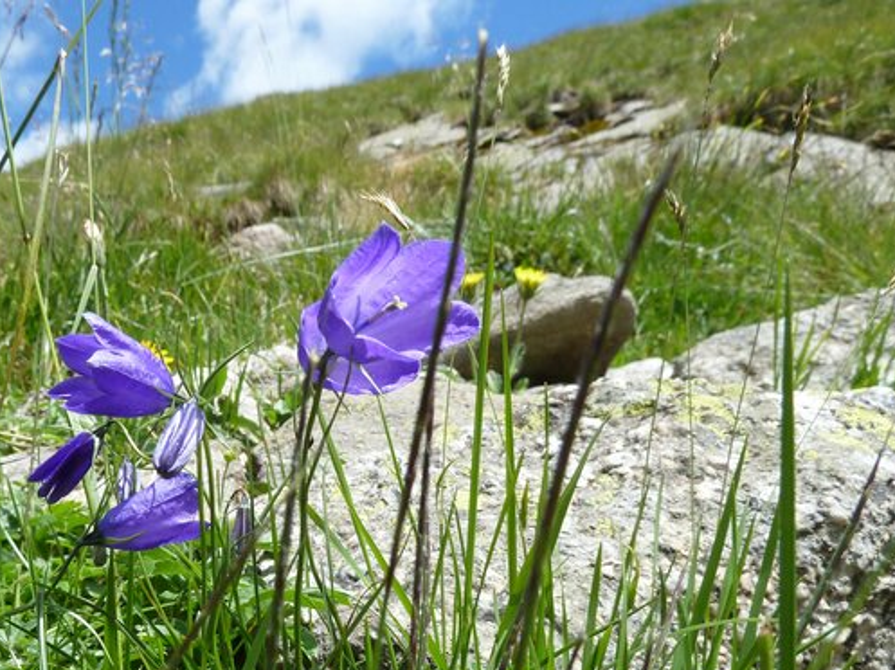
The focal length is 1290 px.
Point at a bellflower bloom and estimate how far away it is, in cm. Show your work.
Position in the image: (382, 314)
Edge pixels: (317, 379), (449, 251)
Apparent size = sqrt((449 - 317)^2 + (379 - 251)^2) = 184 px
Actual size: about 3.2 cm
Depth = focal length * actual size / apparent size = 1290 * 3.2 / 184 = 22.4 cm
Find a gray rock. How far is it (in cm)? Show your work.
Position in the image: (551, 328)
Edge pixels: (447, 357), (634, 307)
Apparent size = sqrt((634 - 447)^2 + (357 - 307)^2) = 194 px
Actual size: about 10.5 cm
Depth = focal length * actual size / apparent size = 1290 * 10.5 / 194 = 69.8 cm
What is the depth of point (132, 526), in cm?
23.6
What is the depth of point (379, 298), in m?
0.22
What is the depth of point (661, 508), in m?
0.35
